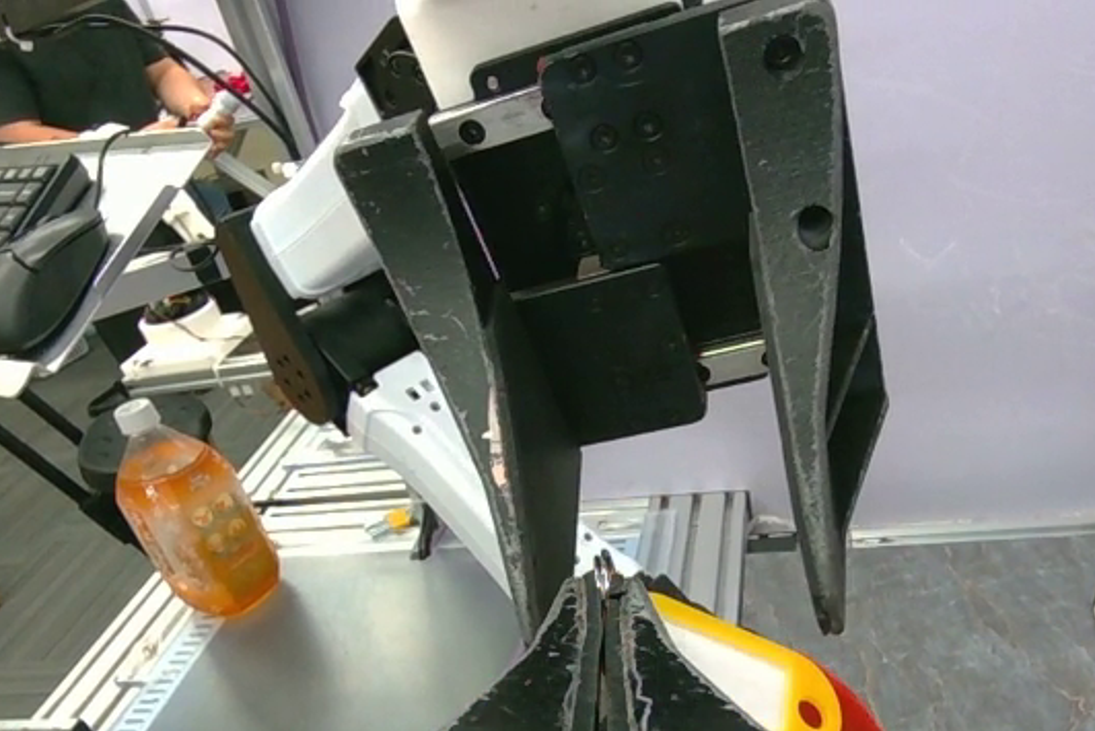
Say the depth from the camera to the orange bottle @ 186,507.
731 mm or so.
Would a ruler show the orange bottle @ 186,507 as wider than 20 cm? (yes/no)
no
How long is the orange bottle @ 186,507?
It comes to about 203 mm.
